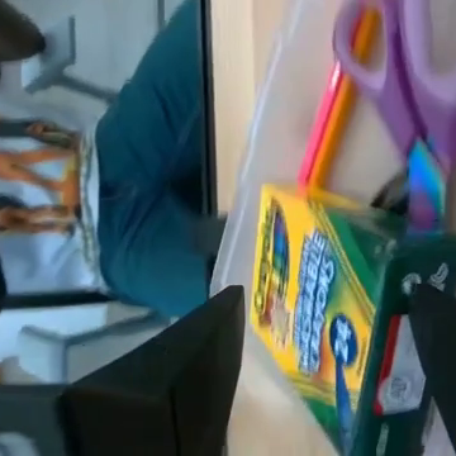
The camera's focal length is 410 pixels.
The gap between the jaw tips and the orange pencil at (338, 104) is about 0.12 m.
